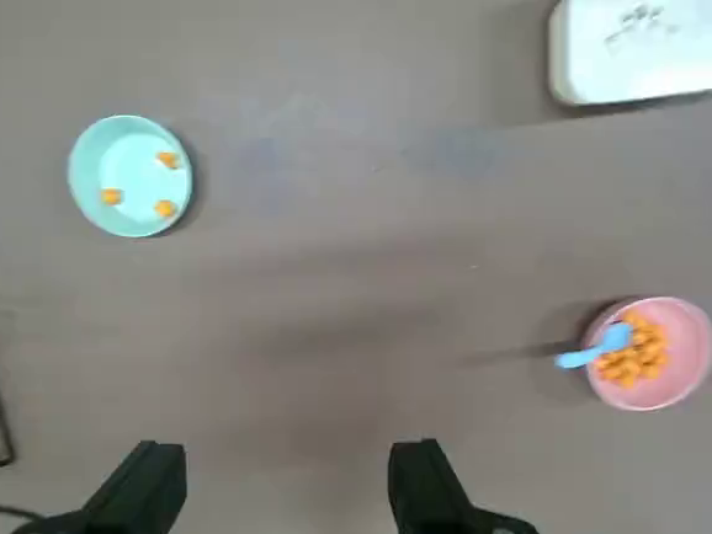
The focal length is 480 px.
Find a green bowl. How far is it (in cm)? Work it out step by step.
Pixel: (90, 187)
Edge pixels: (130, 116), (130, 236)
Size in pixels = 236 - 116 = 120 px
True size ≈ 12.1 cm
Distance = focal length · true size / size in pixels = 480 · 12.1 / 120 = 48.4 cm
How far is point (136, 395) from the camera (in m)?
0.58
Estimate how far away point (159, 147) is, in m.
0.51
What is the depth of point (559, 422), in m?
0.61
